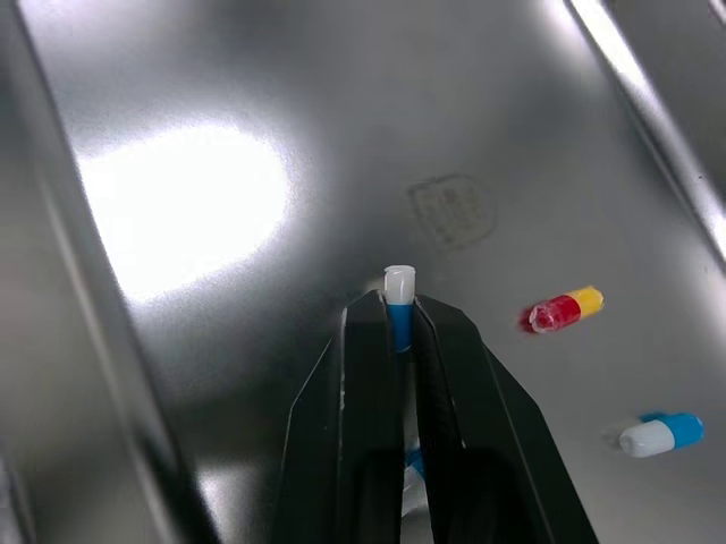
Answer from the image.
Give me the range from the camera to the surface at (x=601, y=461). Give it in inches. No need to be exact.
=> 4 inches
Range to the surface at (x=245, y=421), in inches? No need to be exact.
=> 4 inches
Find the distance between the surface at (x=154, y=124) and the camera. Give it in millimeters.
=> 108 millimeters
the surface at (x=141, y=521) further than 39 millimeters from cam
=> yes
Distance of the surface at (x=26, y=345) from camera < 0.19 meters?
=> yes
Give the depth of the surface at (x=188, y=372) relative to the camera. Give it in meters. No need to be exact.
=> 0.09 meters
